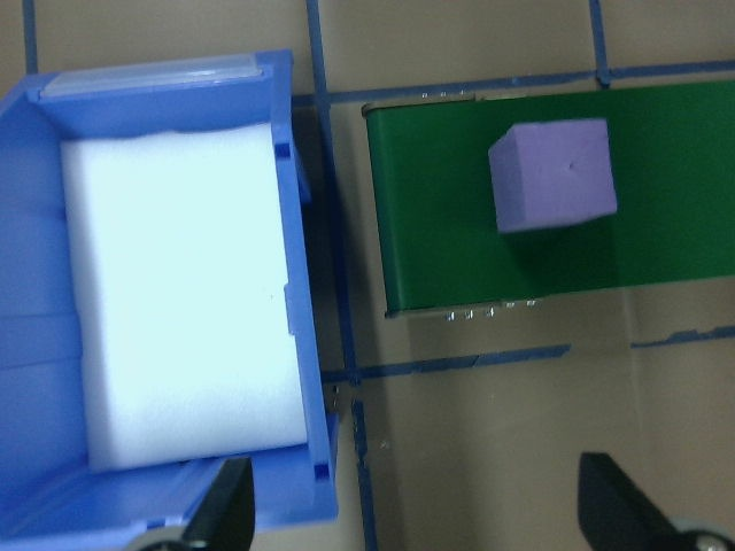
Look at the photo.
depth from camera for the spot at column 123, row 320 Looks like 404 mm.
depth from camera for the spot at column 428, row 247 Looks like 376 mm.
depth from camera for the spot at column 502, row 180 Looks like 366 mm.
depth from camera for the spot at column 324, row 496 Looks like 299 mm.
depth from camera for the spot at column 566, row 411 Looks like 445 mm.
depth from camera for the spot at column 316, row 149 Looks like 447 mm.
